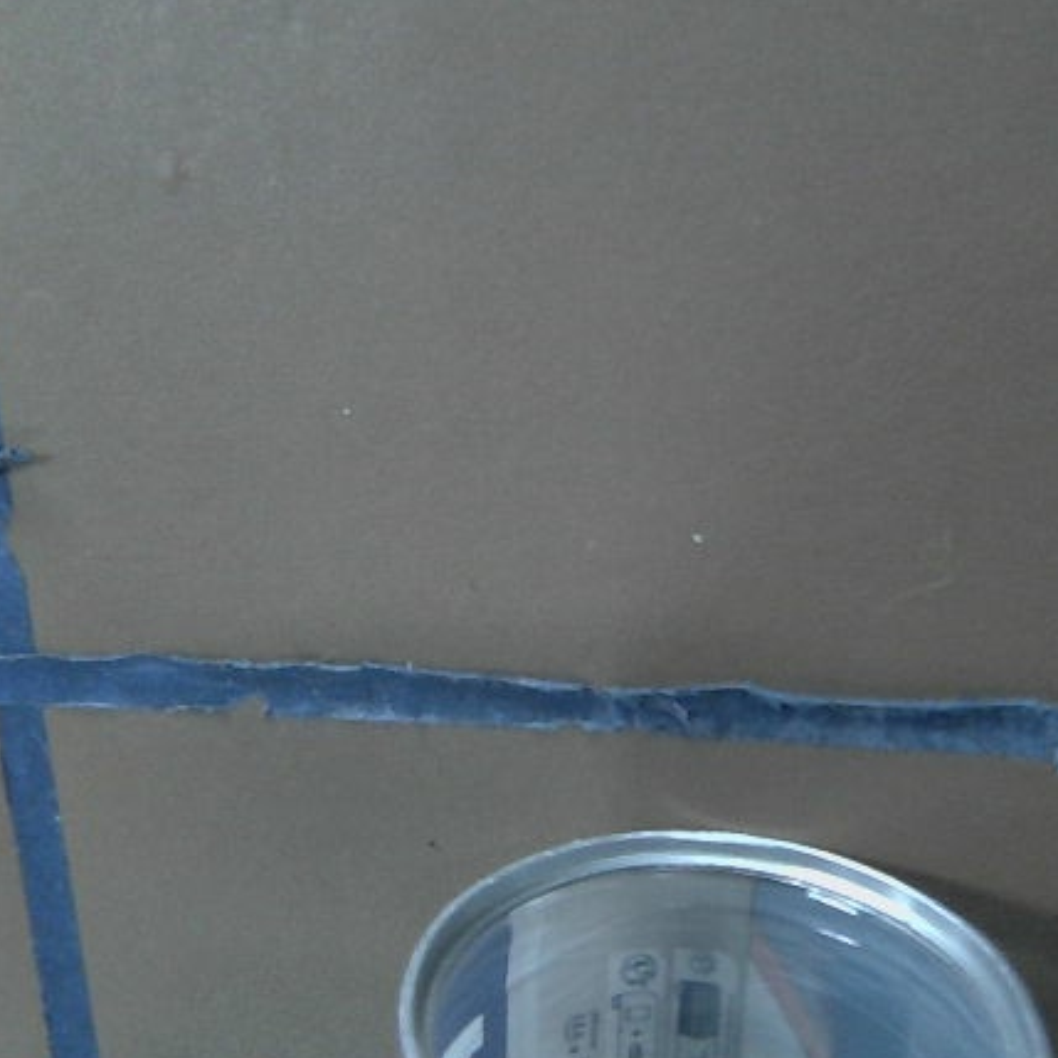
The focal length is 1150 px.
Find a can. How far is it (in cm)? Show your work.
Location: (637, 982)
Endpoints: (405, 981), (1017, 981)
Apparent size = 1017 - 405 = 612 px
Real size: about 8.3 cm
Distance from the camera = focal length * real size / apparent size = 1150 * 8.3 / 612 = 15.6 cm
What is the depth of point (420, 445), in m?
0.170
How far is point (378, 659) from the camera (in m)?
0.179
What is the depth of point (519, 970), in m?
0.163
